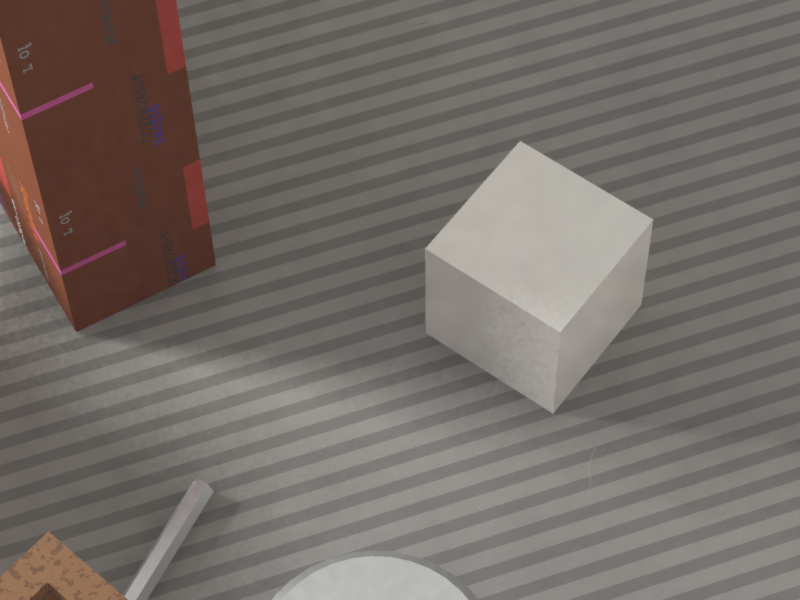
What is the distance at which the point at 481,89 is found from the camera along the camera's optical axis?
3.048 feet

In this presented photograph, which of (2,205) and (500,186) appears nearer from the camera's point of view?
(500,186)

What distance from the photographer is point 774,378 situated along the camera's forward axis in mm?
858

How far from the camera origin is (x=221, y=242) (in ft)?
2.927

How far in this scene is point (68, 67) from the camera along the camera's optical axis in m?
0.748

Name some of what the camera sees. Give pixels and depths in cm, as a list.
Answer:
- block [536, 275]: 81.4 cm

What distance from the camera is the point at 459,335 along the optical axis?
0.853 metres

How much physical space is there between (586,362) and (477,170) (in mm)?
100

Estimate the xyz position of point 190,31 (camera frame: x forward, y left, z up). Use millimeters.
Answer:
(946, 85, 109)

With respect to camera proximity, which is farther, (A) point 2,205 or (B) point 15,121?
(A) point 2,205

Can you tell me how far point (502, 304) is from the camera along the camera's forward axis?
2.670 ft

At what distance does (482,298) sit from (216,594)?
5.50 inches

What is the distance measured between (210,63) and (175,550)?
219 millimetres

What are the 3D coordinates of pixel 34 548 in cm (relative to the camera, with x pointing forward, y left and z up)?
(63.7, 10.0, -6.8)

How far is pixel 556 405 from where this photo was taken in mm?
849

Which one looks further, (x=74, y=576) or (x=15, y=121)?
(x=15, y=121)

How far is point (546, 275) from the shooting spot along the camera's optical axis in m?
0.814

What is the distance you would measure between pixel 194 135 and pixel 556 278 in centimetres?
13.6
